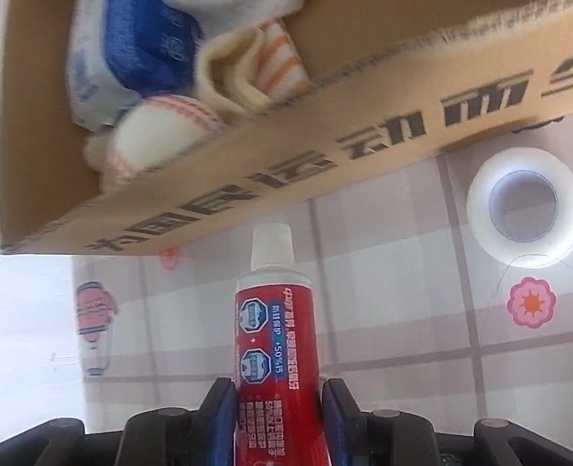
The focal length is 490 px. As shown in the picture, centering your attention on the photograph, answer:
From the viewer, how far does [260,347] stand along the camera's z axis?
13.4 cm

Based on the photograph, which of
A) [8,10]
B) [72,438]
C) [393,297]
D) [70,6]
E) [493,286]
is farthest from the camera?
[70,6]

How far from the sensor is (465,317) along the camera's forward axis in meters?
0.208

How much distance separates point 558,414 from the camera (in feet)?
0.588

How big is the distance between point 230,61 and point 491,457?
222 millimetres

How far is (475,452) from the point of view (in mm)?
81

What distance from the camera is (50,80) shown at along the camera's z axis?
271 millimetres

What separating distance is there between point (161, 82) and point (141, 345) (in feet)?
0.581

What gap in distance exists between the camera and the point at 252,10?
0.251m

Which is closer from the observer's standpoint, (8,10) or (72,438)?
(72,438)

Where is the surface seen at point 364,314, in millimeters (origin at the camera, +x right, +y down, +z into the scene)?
(37, 39, 235)

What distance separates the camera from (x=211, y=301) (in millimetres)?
290

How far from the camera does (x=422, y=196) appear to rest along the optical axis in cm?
22.2

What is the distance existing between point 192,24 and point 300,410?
22.2 cm

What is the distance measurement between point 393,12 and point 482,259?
0.126 meters

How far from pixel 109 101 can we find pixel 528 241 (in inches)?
8.70

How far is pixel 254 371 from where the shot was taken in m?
0.131

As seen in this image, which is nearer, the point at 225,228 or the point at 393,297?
the point at 393,297

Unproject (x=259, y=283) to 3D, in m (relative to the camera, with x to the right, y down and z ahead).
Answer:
(-0.008, 0.015, 0.143)

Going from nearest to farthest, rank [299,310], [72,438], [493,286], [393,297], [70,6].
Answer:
[72,438], [299,310], [493,286], [393,297], [70,6]

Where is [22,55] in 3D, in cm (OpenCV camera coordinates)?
(-15.9, -11.1, 25.9)

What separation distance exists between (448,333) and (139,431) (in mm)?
162

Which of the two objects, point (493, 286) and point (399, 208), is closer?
point (493, 286)
